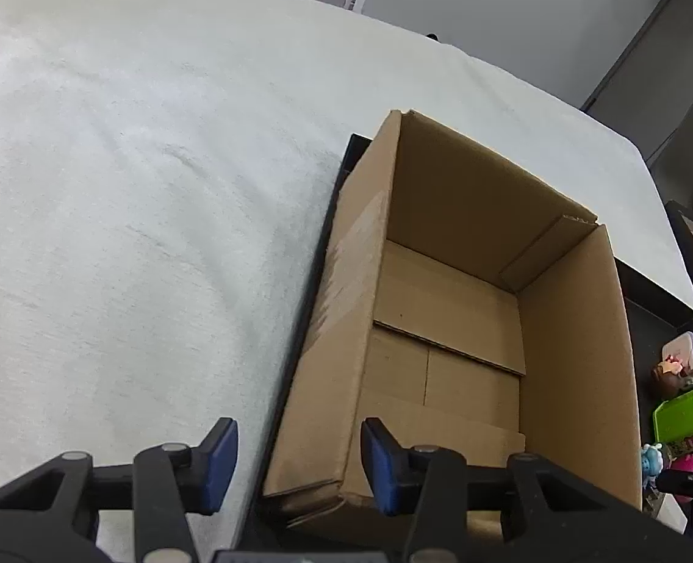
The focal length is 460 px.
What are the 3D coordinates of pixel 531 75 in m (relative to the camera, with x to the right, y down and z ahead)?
(0.698, -0.768, 1.471)

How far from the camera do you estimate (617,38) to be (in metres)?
1.249

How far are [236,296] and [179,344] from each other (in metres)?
0.044

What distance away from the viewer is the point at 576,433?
0.708 feet

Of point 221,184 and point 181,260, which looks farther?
point 221,184

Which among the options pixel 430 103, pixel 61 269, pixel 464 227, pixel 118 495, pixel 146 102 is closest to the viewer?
pixel 118 495

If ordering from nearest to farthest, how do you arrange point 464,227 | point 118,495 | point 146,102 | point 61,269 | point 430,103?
point 118,495 → point 61,269 → point 464,227 → point 146,102 → point 430,103

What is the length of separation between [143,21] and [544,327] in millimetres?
485

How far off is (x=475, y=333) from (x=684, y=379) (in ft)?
0.745

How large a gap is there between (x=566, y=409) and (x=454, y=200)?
0.455 ft

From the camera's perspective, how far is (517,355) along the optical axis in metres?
0.286

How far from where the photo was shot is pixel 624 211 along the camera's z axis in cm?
49.2

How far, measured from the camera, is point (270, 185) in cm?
31.5

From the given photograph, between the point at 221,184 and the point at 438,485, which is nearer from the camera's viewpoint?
the point at 438,485

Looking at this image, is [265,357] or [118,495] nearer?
[118,495]

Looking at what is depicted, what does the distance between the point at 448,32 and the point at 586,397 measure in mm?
1523

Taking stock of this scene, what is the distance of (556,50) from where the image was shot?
1364 millimetres

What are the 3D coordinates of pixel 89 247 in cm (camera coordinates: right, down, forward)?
(-15.2, -2.3, 24.0)

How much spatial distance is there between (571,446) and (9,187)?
1.269 feet

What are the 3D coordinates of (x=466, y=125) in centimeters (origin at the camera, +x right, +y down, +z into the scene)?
(13.0, -16.8, 45.8)

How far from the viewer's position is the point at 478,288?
30.5 centimetres

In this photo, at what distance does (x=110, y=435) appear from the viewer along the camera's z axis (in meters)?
0.188

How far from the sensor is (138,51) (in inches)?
14.53
